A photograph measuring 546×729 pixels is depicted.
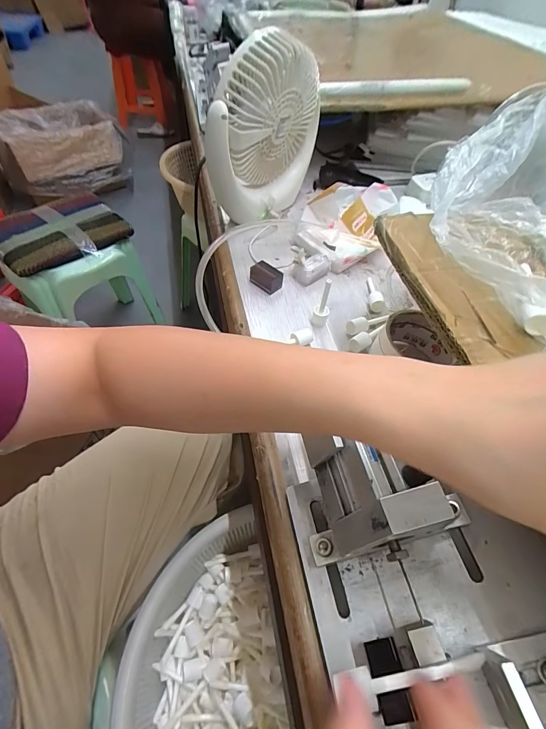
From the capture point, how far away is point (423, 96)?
1.958 feet

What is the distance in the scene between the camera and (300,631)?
0.793 feet

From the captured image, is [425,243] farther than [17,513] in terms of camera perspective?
No

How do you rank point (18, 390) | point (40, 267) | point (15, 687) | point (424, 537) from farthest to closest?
point (40, 267) → point (15, 687) → point (424, 537) → point (18, 390)

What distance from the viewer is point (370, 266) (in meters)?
0.51

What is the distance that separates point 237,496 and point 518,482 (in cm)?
41.0

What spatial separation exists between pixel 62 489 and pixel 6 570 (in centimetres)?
7.7

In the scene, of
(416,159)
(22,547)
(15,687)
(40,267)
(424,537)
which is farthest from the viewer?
(40,267)

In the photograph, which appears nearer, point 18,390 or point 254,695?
point 18,390

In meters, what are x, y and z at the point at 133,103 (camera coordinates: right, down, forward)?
(-0.905, -1.688, 2.275)

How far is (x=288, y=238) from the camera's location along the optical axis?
1.735 ft

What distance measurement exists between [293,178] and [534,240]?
37.8cm

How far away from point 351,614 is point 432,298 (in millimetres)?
229

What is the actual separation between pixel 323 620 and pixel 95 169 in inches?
83.89

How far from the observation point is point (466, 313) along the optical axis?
0.25 m

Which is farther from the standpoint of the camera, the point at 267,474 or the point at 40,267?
the point at 40,267

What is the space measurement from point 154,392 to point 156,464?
0.20m

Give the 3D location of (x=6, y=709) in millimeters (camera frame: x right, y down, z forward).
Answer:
(-201, 260, 264)

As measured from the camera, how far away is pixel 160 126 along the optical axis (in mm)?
2274

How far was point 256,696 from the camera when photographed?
1.180ft

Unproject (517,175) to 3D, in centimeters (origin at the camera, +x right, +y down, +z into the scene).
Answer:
(27.8, -21.4, 39.8)

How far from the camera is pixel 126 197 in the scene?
6.328 ft

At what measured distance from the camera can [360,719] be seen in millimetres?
140
